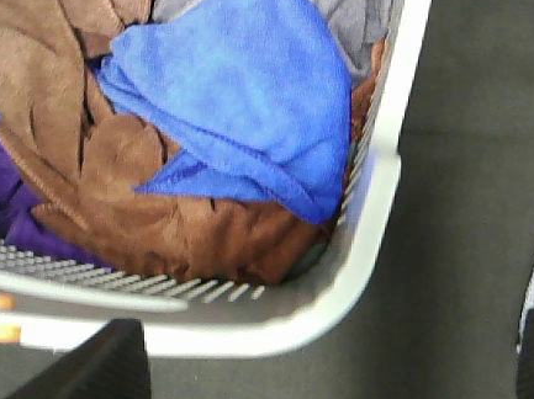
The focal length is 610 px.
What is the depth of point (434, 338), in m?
0.400
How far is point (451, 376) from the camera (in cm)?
39.8
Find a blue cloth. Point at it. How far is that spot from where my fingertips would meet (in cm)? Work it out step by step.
Where the fingertips would meet: pixel (329, 356), depth ≈ 12.1 cm
Blue cloth: pixel (239, 89), depth ≈ 35.4 cm
Forward = object depth - fingertip depth = 35.4 - 12.1 = 23.3 cm
Right of the fingertips ≈ -5.2 cm
Down from the fingertips ≈ -9.5 cm
Straight-line distance = sqrt(forward^2 + right^2 + down^2) = sqrt(23.3^2 + (-5.2)^2 + (-9.5)^2) = 25.7 cm
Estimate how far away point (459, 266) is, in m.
0.404
